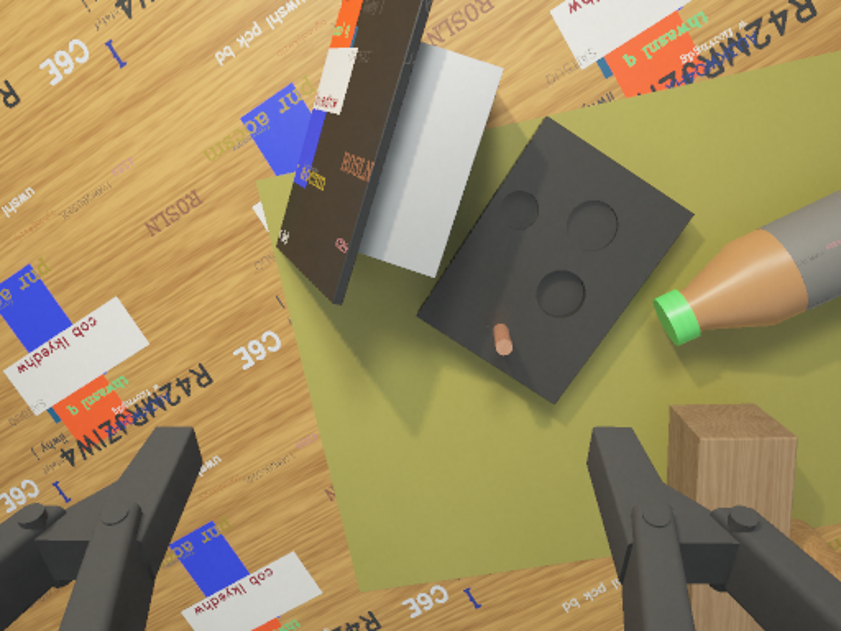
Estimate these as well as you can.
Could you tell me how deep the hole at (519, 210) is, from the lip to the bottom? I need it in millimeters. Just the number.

5

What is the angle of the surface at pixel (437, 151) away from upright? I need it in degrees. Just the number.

90

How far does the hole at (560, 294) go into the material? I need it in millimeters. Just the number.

8

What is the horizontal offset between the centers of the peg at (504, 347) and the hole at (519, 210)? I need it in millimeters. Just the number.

72

